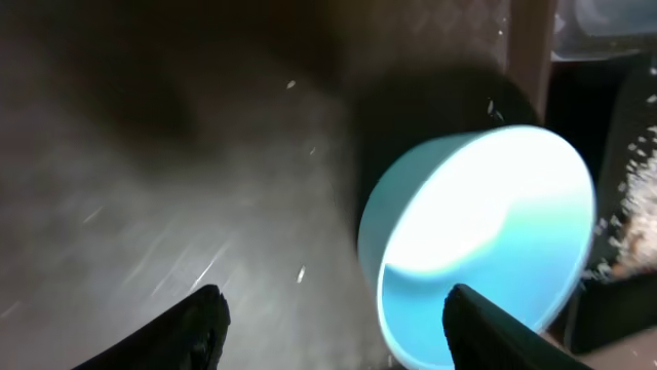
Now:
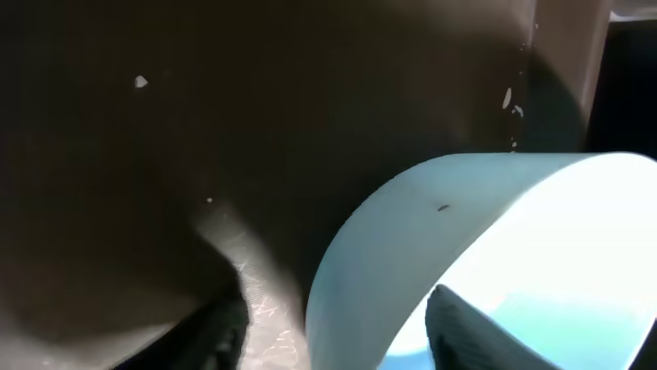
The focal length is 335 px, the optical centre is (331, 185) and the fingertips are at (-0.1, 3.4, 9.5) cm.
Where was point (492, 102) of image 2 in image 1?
[480, 107]
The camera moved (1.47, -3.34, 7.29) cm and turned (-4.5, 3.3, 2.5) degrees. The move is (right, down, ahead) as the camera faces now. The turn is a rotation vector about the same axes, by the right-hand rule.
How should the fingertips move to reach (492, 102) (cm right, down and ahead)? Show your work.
In image 1: (480, 107)
Lens distortion: small
Corrected for the turn = (480, 107) rotated by (4.5, -3.3, -2.5) degrees = (456, 75)
Shift in x = 456 - 492 = -36 px
Pixels from centre = 456 - 331 = 125 px
Depth = (focal length * move right - pixels from centre * move ahead) / shift = (335 * 1.47 - 125 * 7.29) / (-36) = (492.45 - 911.25) / (-36) = -418.8 / (-36) = 11.6 cm
Right of the camera = (x - centre x) * depth / focal length = (492 - 331) * 11.6 / 335 = 5.6 cm
Down from the camera = (y - centre y) * depth / focal length = (102 - 185) * 11.6 / 335 = -2.9 cm
From the fingertips = (right, down, depth) - fingertips = (5.6, -2.9, 11.6) - (-0.1, 3.4, 9.5) = (5.7, -6.3, 2.1) cm
Is that point where the fingertips would close? no
